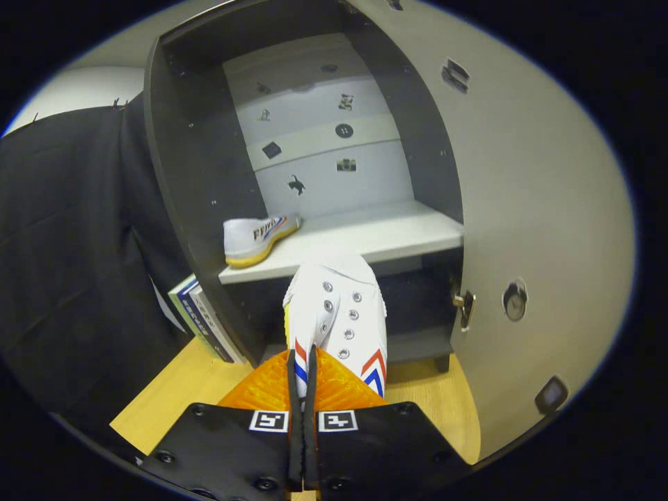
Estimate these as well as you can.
Question: Please determine whether the surface at (118, 325) is closer to the camera than the white shoe at pixel (257, 238). Answer in JSON.
Answer: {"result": false}

Question: Estimate the distance between the camera and the surface at (331, 91). Answer in inches. Answer in JSON.
Answer: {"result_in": 15.2}

Question: checking depth order, the open shoe cabinet at pixel (189, 174) or the surface at (355, 179) nearer the camera? Answer in JSON.
Answer: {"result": "open shoe cabinet at pixel (189, 174)"}

Question: Measured from the camera, is the surface at (163, 162) farther than the surface at (139, 287)? Answer in JSON.
Answer: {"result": false}

